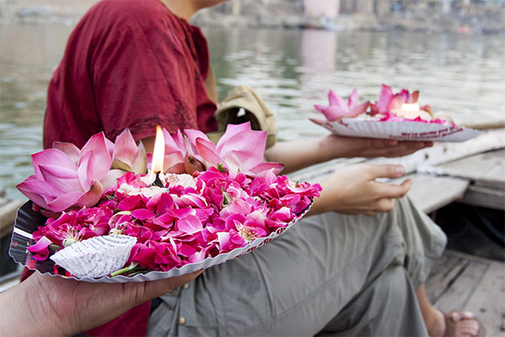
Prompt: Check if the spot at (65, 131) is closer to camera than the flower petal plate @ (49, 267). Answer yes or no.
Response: No

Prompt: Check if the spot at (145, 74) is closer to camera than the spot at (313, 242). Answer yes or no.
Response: Yes

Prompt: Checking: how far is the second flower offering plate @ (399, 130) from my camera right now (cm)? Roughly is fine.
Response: 93

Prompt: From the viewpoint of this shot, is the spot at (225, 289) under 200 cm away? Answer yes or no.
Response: Yes

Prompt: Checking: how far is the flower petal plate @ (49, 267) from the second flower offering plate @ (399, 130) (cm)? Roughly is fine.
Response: 49

